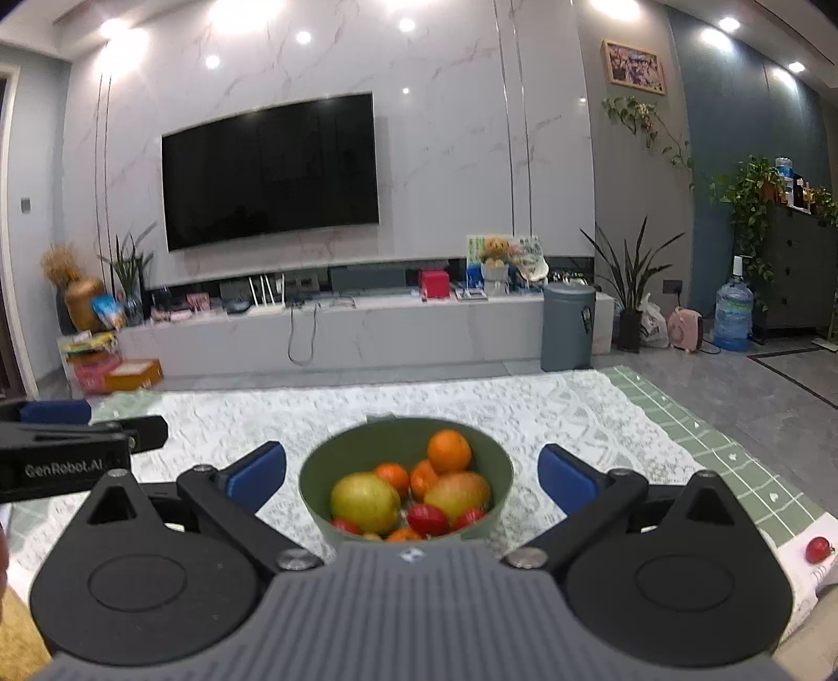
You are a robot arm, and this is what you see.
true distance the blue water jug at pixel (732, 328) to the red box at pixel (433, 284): 187.6 centimetres
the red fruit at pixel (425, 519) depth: 32.3 centimetres
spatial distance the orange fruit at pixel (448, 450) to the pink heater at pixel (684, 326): 215.7 centimetres
